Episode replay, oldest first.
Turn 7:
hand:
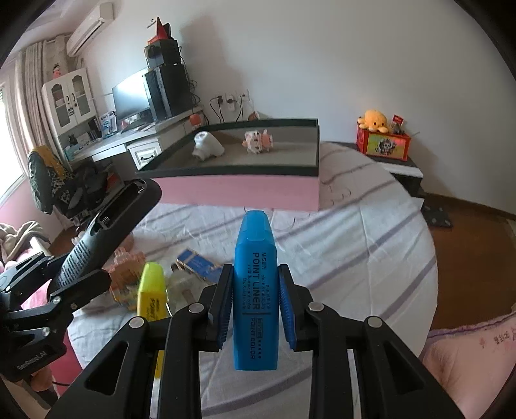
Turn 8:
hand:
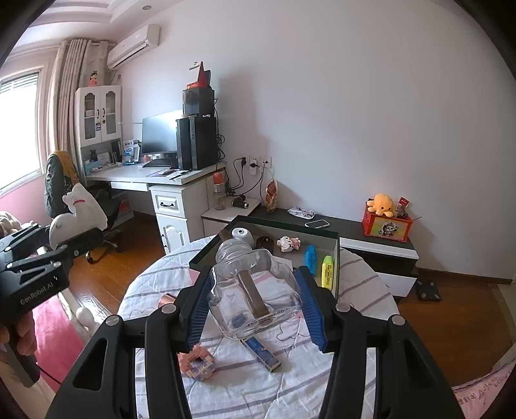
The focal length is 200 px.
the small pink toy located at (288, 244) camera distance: 45.8 centimetres
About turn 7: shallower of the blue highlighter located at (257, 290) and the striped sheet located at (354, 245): The blue highlighter
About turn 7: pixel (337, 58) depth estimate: 79.6 centimetres
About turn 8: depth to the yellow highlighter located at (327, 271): 38.5 centimetres
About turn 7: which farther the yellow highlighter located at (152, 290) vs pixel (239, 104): Pixel (239, 104)
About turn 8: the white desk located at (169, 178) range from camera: 107.8 centimetres
